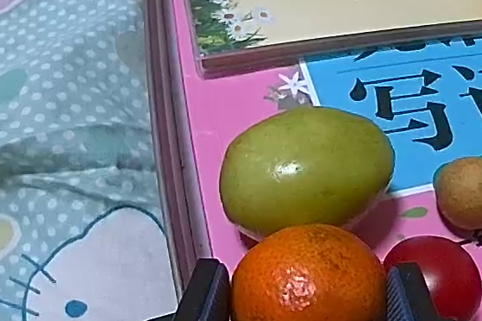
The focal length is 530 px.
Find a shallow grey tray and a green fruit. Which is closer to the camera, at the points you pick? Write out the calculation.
Shallow grey tray: at (162, 102), depth ~ 16.7 cm
Green fruit: at (307, 166), depth ~ 14.0 cm
Compare the depths: 14.0 < 16.7
Closer: green fruit
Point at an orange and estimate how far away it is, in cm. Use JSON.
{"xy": [307, 296], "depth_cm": 11.0}
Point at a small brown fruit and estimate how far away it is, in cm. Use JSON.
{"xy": [471, 192], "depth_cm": 16.1}
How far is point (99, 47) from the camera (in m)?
0.20
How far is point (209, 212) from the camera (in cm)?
16.8
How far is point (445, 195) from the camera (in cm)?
16.5
